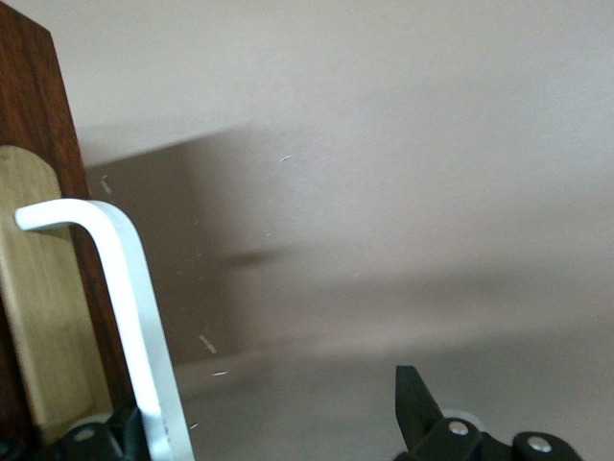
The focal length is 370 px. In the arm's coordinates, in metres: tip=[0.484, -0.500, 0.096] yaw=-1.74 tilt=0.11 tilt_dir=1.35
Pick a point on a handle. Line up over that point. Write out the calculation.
Handle: pixel (129, 298)
Going straight down, the gripper lands at: (312, 308)
Error right in the image ≈ -0.040 m
Error up in the image ≈ 0.047 m
Image right, in the arm's axes = (cos(yaw), sin(yaw)) = (cos(-1.74), sin(-1.74)) = (-0.168, -0.986)
Image up, in the arm's axes = (-sin(yaw), cos(yaw)) = (0.986, -0.168)
Move = error right × image right + error up × image up = -0.040 × (-0.168, -0.986) + 0.047 × (0.986, -0.168) = (0.053, 0.032) m
Goal = tip + move = (0.484, -0.500) + (0.053, 0.032) = (0.537, -0.468) m
Distance to move = √(0.053² + 0.032²) = 0.062 m
Lined up already (within 0.02 m)? 0.062 ≥ 0.02, so no
